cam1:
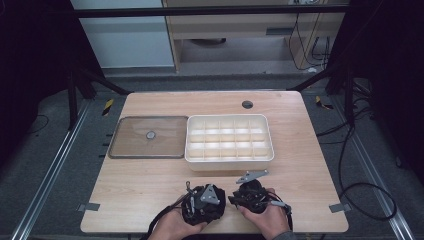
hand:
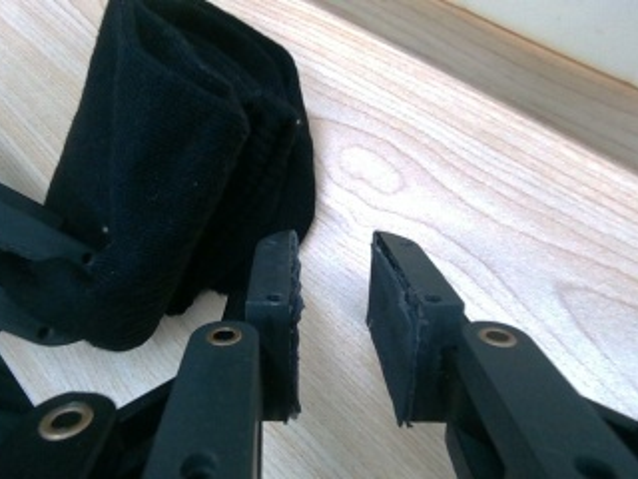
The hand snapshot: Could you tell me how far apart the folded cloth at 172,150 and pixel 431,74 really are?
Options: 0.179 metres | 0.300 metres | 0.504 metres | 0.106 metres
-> 0.106 metres
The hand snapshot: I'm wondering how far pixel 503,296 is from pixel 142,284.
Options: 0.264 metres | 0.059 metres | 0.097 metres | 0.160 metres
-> 0.097 metres
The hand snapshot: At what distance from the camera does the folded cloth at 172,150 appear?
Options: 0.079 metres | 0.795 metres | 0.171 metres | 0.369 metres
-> 0.079 metres
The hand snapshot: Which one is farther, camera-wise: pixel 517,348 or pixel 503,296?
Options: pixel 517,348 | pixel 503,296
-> pixel 503,296
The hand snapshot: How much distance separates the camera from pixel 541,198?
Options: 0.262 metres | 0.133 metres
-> 0.133 metres
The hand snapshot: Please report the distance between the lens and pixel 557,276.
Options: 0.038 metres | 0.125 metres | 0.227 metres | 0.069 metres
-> 0.125 metres
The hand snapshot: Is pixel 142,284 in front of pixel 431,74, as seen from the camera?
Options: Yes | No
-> Yes
